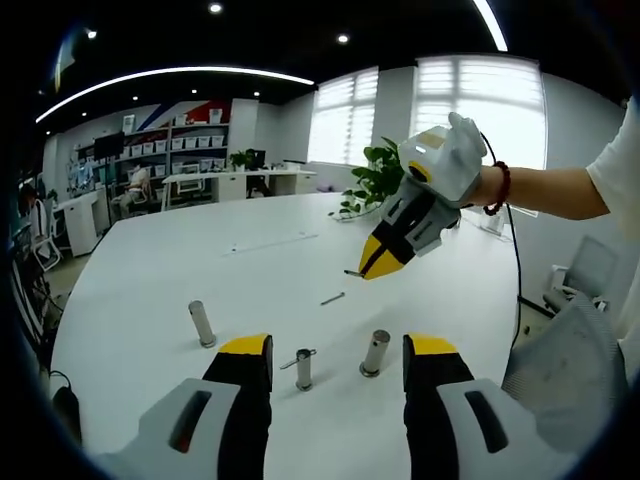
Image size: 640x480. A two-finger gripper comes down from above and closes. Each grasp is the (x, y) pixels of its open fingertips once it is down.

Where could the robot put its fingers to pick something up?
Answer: [[358, 348], [393, 359]]

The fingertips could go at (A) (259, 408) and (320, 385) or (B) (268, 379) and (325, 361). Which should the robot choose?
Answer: B

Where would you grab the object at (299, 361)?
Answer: [[291, 355], [312, 388]]

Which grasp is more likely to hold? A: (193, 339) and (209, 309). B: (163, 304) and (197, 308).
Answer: A

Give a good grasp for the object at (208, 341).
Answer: [[187, 328], [215, 318]]

